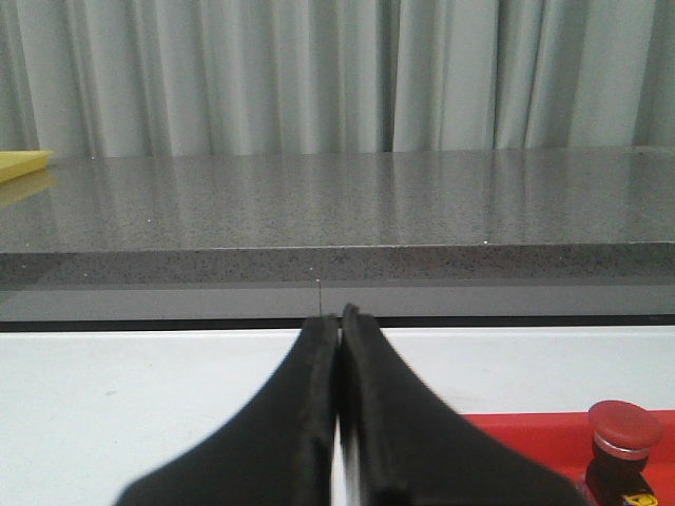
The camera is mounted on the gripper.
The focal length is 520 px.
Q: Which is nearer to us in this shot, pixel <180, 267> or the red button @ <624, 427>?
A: red button @ <624, 427>
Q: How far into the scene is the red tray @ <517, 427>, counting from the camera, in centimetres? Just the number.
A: 37.2
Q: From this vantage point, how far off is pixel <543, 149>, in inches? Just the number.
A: 42.0
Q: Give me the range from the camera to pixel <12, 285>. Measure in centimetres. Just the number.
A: 58.8
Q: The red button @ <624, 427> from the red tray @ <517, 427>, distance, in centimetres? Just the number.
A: 8.9
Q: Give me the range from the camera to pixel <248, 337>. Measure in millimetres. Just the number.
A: 569
